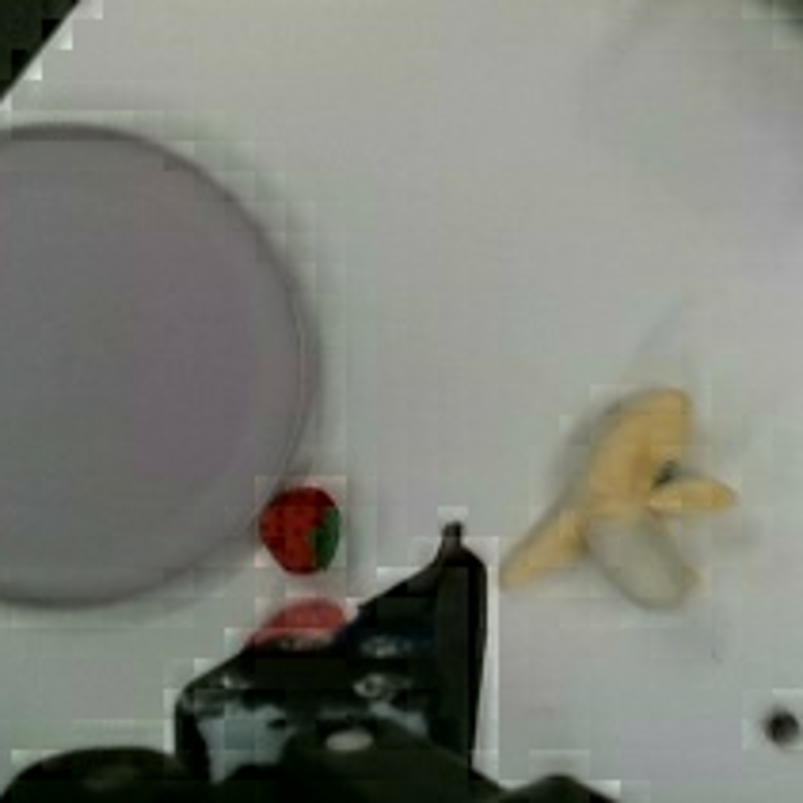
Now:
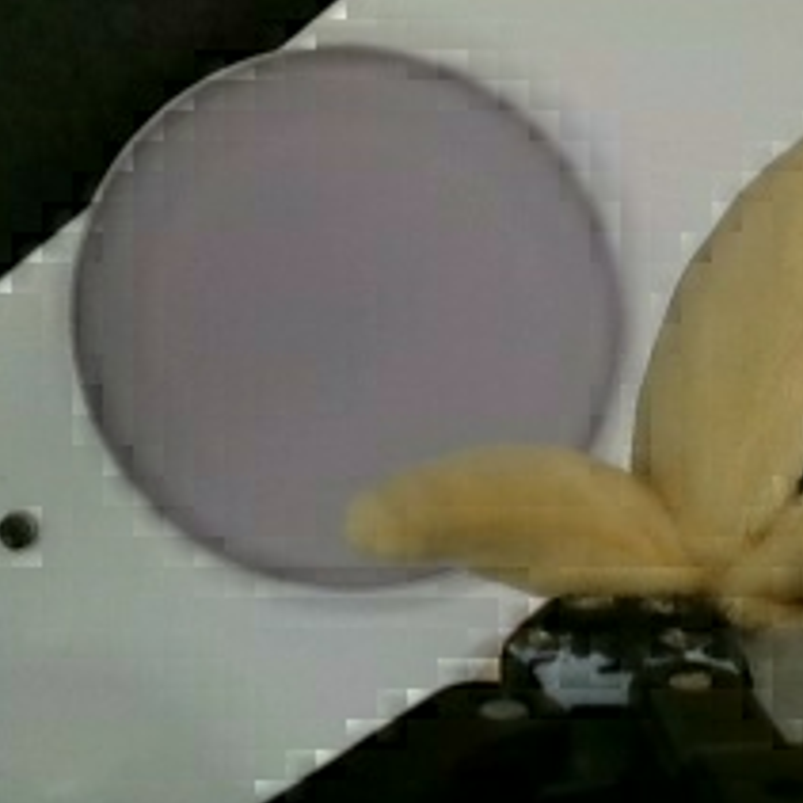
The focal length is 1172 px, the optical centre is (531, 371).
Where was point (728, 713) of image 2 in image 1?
on the gripper
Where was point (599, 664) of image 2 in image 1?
on the gripper
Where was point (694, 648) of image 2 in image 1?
on the gripper
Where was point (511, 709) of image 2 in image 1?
on the gripper
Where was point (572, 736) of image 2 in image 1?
on the gripper
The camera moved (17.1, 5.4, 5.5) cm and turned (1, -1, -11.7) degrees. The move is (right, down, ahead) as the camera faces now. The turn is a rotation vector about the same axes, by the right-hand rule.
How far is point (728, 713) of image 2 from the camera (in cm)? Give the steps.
Match in image 1: it moves with the camera, so can't triangulate
Depth by eye ≈ 10.7 cm
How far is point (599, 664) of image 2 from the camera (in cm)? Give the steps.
Match in image 1: it moves with the camera, so can't triangulate
Depth by eye ≈ 11.8 cm
